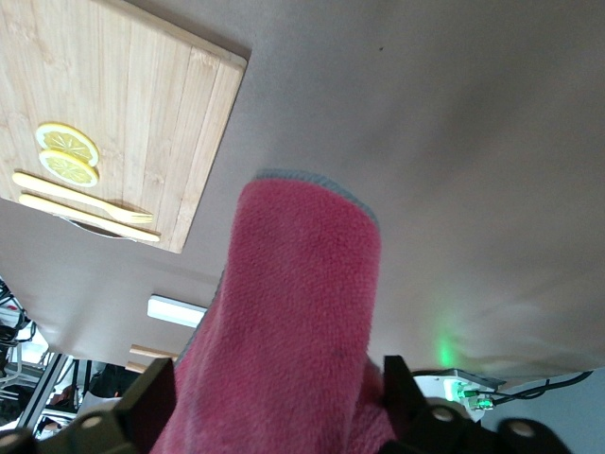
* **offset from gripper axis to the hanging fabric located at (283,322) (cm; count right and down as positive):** [+0.2, -2.6]
